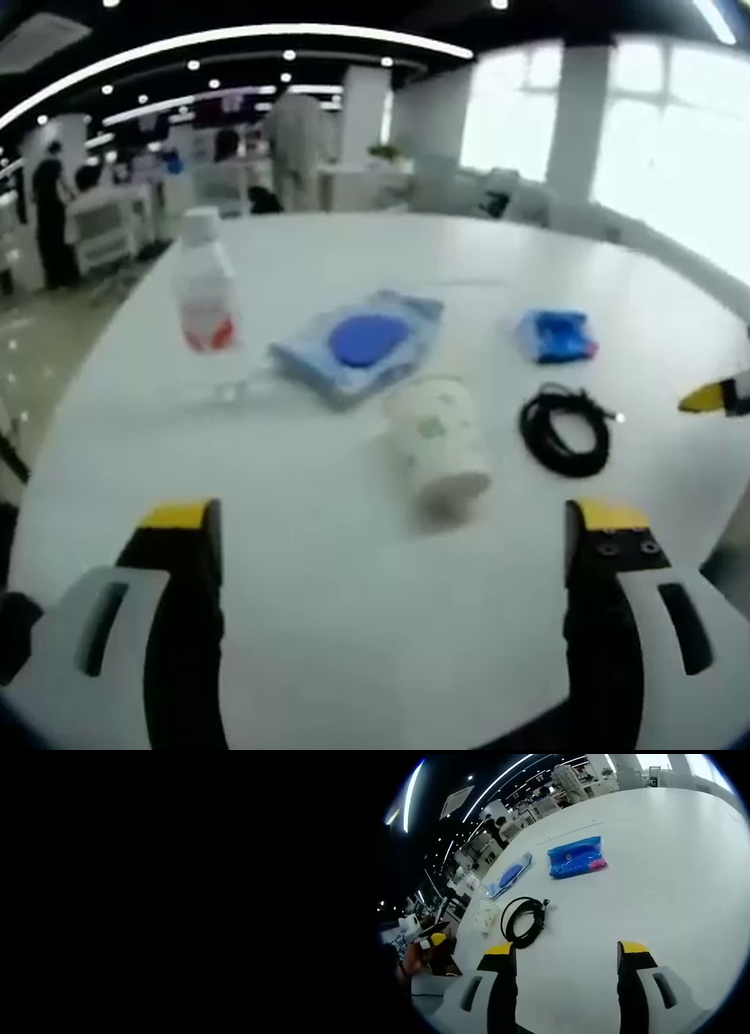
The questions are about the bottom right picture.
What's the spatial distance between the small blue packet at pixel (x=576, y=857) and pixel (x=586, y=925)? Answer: roughly 15.5 cm
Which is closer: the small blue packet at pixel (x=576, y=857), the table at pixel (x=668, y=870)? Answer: the table
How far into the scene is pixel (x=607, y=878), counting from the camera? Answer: roughly 21.5 cm
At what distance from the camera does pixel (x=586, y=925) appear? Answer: roughly 18.0 cm
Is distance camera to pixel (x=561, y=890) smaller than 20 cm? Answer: nope
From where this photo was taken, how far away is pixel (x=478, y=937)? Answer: roughly 30.0 cm
